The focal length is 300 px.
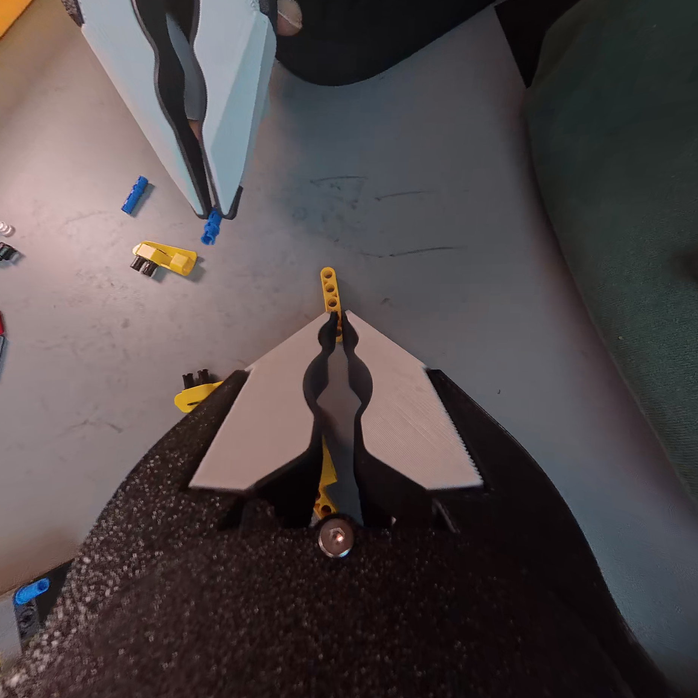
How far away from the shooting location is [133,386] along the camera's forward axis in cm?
16.0

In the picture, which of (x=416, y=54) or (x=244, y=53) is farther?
(x=416, y=54)

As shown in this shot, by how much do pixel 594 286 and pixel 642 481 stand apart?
0.299 feet

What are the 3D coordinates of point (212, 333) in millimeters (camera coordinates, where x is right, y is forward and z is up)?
(-75, 164, 8)

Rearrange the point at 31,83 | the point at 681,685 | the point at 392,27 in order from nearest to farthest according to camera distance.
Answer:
the point at 681,685 < the point at 392,27 < the point at 31,83

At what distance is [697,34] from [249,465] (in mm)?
203

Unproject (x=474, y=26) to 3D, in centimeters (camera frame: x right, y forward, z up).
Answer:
(8.2, 19.8, 21.2)

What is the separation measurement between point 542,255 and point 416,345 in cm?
8.5

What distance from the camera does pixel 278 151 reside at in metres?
0.186

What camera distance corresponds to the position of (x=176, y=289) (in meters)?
0.170

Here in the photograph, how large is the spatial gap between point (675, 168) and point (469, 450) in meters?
0.142

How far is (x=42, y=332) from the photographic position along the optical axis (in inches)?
6.60

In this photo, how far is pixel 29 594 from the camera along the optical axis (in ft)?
0.372

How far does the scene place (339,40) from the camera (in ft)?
0.592

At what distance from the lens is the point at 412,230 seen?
0.171 meters

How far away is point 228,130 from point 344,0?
153 millimetres

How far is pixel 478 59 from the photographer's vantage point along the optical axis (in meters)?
0.192

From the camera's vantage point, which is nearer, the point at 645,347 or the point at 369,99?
the point at 645,347

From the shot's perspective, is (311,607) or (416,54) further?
(416,54)

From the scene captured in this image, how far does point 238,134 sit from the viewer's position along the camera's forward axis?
0.365 ft

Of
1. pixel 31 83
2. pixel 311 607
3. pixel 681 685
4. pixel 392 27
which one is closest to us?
pixel 311 607

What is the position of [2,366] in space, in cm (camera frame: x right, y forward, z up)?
(-19.2, 16.4, -0.9)
